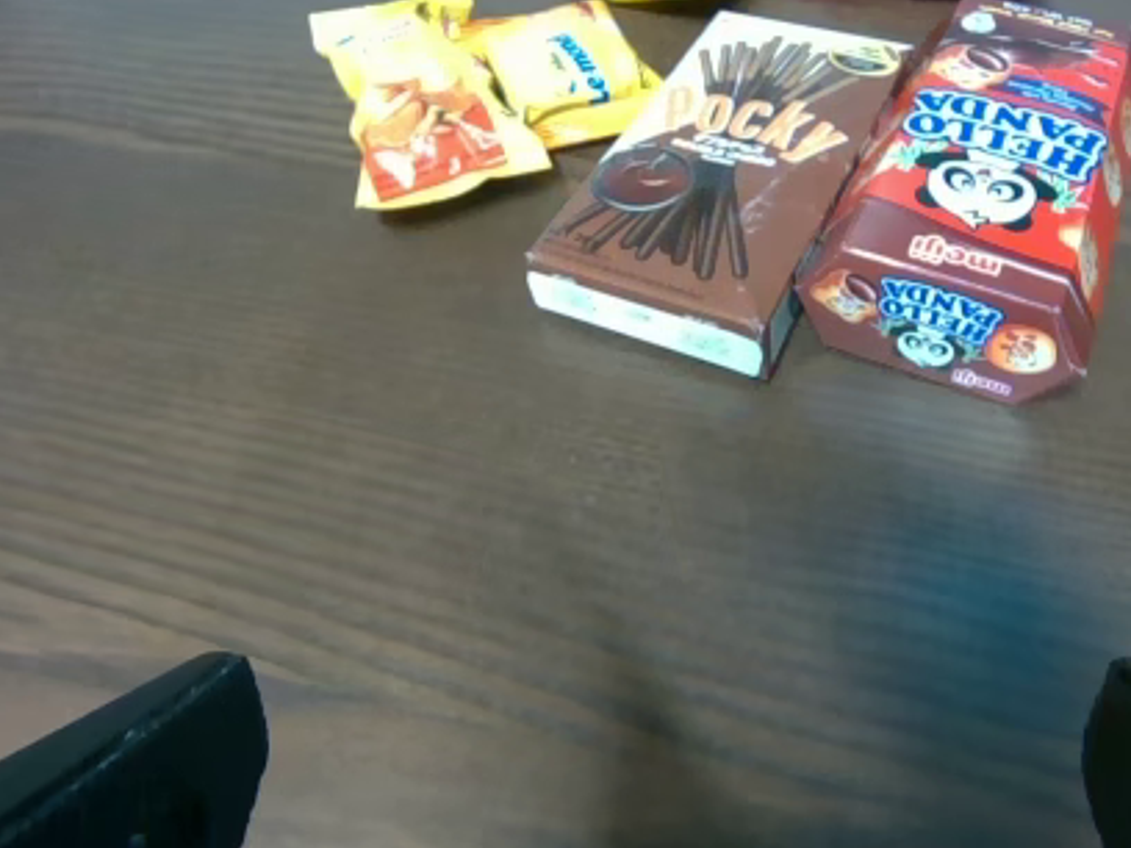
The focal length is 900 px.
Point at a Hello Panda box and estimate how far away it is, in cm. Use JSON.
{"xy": [952, 284], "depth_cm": 23.5}
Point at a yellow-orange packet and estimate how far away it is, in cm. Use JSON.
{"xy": [577, 81], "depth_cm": 32.2}
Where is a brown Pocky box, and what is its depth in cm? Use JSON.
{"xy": [663, 259], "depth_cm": 26.2}
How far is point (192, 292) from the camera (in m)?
0.299
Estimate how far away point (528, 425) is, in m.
0.260
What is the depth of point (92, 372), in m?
0.279
